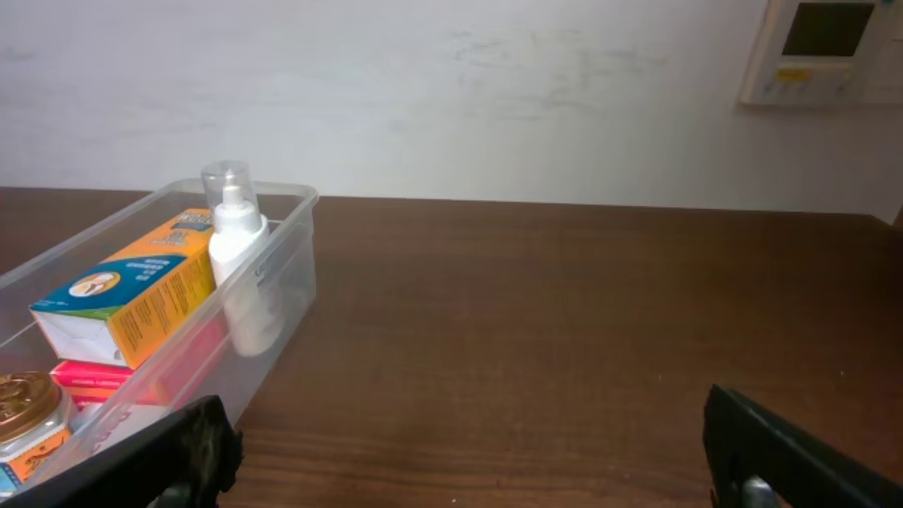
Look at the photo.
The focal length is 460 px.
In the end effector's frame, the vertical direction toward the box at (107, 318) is down.
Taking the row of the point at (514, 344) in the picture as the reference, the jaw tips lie below it.
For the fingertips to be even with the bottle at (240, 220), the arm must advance 22 cm.
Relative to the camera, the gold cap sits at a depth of 24 cm.
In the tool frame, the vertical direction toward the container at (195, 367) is down.
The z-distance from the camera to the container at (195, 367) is 24 cm.
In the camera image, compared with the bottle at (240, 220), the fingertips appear lower.
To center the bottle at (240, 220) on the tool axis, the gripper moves 14 cm to the left and 4 cm down.
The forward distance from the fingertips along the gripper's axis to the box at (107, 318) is 15 cm.
